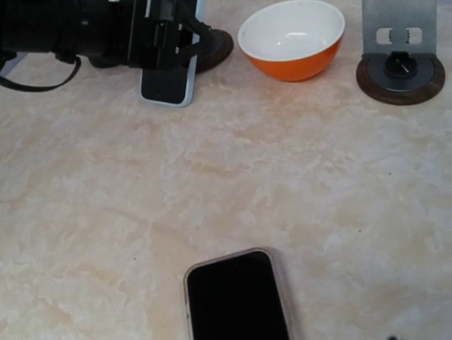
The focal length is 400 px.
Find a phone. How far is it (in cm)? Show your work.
Position in the image: (235, 305)
Endpoints: (187, 309), (282, 299)
Span in pixels = sqrt((282 - 187)^2 + (309 - 299)^2) = 96 px
True span ≈ 7.4 cm
Distance = focal length * true span / span in pixels = 400 * 7.4 / 96 = 30.8 cm
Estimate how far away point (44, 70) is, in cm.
66.5
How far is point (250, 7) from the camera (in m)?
0.58
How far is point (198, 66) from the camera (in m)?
0.51
